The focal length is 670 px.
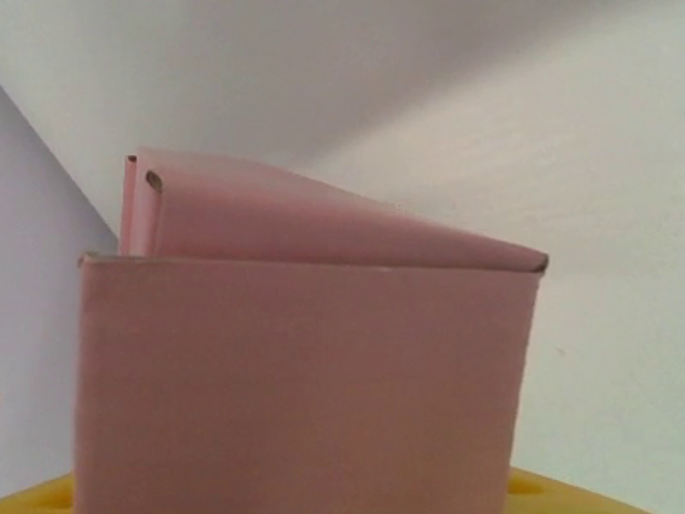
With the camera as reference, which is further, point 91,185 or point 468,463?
point 91,185

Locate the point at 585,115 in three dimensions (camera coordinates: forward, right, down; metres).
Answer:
(0.148, 0.051, -0.030)

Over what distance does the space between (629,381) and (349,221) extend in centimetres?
16.2

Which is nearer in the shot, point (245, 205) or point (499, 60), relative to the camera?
point (245, 205)

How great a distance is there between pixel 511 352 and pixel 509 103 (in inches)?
4.22

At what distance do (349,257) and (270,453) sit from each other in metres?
0.019

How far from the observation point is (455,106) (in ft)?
0.580

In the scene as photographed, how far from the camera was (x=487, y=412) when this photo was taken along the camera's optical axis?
0.068 metres

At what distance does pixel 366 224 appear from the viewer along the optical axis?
0.062 m

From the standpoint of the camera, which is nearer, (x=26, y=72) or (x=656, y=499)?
(x=656, y=499)

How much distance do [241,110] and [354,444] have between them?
23.2 centimetres

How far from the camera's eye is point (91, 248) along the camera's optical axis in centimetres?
72.9

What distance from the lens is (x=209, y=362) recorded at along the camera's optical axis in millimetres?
58

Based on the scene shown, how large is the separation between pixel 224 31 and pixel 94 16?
0.430 ft

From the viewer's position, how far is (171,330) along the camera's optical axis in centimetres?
5.6

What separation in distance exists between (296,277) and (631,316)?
14.2 cm

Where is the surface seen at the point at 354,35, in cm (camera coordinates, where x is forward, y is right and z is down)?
(18.7, 0.3, -6.2)

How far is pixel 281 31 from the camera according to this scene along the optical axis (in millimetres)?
213

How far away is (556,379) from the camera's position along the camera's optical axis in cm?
23.0

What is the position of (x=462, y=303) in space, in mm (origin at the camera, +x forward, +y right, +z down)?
(65, 11, 4)

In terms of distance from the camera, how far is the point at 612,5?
0.126 metres

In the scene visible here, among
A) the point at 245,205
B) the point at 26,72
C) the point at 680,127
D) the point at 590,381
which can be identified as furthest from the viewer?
the point at 26,72

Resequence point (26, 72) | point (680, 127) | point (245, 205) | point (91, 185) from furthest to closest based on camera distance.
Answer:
point (91, 185) > point (26, 72) > point (680, 127) > point (245, 205)
